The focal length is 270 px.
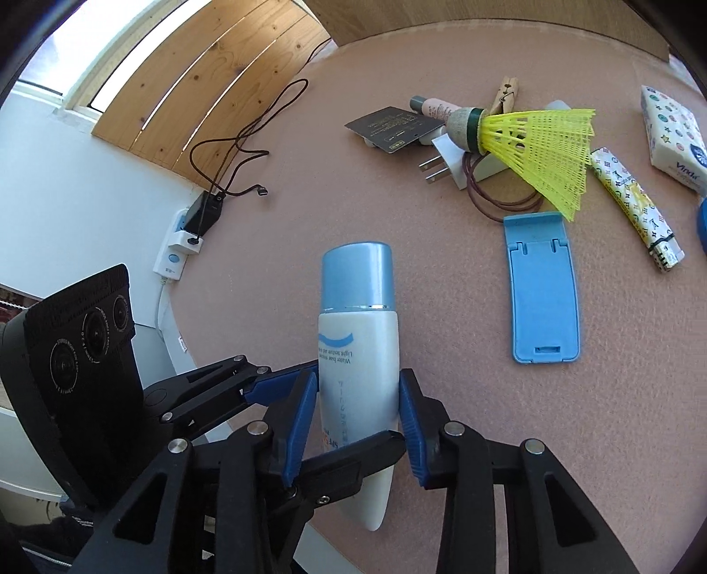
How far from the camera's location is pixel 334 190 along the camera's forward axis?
0.220 meters

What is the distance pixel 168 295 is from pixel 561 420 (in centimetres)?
55.8

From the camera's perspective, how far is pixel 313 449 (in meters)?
0.174

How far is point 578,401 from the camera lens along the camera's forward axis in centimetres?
9.2

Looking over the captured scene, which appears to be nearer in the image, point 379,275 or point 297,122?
point 379,275

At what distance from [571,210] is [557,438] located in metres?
0.110

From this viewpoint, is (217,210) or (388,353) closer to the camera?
(388,353)

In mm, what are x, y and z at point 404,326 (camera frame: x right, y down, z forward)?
(29, 12, 157)

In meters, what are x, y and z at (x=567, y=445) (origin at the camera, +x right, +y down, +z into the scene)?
(0.103, 0.068, 0.089)

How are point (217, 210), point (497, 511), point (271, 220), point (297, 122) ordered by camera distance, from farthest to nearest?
point (217, 210) > point (297, 122) > point (271, 220) > point (497, 511)

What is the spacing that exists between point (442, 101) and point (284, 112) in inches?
11.79

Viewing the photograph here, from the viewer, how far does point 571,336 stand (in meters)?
0.099

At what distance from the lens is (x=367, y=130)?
0.638 feet

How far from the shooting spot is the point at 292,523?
67mm

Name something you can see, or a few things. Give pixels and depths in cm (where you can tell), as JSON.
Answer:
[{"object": "yellow mesh shuttlecock", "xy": [530, 146]}, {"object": "flat blue plastic stand", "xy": [544, 292], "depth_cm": 11.2}]

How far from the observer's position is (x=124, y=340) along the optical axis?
10.1cm

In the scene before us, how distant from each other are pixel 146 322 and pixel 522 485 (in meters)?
0.564

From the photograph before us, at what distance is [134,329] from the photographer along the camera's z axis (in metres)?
0.113
